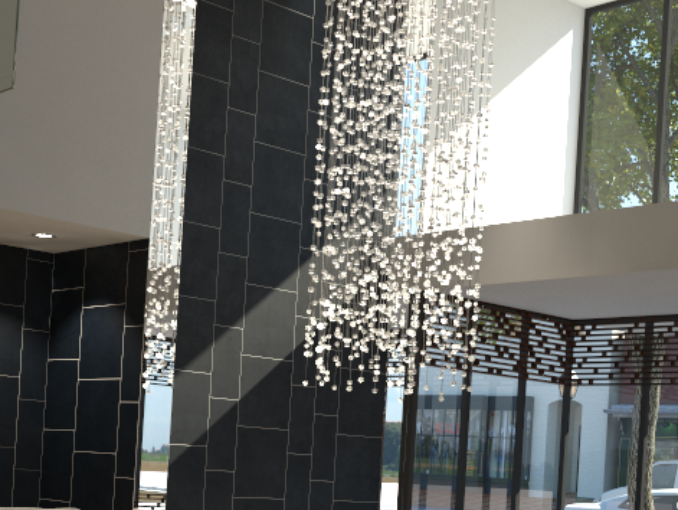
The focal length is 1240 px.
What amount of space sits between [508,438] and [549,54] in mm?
3784

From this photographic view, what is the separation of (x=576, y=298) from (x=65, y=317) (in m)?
4.49

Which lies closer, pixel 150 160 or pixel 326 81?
pixel 150 160

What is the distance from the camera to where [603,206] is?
12758 millimetres

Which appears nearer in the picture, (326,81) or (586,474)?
(326,81)

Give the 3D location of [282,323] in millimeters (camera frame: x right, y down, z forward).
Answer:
(-453, 555, 10021)

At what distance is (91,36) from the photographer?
29.3ft

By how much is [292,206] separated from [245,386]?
1.54 metres

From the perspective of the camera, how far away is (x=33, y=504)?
9.66 metres

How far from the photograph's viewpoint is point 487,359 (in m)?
11.7

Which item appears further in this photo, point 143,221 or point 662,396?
point 662,396

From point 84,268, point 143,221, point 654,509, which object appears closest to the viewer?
point 143,221

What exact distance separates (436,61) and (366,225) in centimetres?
234

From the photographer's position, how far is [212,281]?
9.53 m

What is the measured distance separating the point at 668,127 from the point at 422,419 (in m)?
3.74

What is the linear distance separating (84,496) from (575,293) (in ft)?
14.8

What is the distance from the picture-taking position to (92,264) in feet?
31.5

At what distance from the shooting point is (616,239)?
9.84 meters

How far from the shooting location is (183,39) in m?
9.53

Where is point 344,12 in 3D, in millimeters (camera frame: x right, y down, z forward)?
(23, -1975, 10798)

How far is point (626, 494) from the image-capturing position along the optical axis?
11993 millimetres

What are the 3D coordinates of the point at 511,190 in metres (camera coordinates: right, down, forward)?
(1.62, -0.57, 12.27)

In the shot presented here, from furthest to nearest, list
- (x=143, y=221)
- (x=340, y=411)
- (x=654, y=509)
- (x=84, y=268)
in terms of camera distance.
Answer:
(x=654, y=509) > (x=340, y=411) > (x=84, y=268) > (x=143, y=221)
